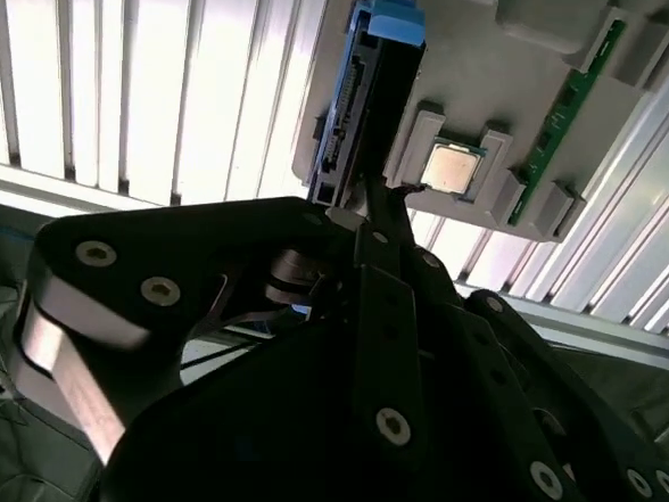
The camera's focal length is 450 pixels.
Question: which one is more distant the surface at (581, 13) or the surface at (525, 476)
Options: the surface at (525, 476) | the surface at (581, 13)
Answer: the surface at (581, 13)

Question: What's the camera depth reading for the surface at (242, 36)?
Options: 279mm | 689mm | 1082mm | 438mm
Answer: 279mm

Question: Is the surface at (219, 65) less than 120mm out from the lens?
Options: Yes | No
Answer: No

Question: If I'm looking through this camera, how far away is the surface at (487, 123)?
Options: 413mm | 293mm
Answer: 293mm

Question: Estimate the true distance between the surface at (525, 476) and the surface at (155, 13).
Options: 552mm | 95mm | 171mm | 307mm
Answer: 307mm

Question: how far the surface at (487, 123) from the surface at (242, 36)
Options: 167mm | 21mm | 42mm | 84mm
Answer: 167mm

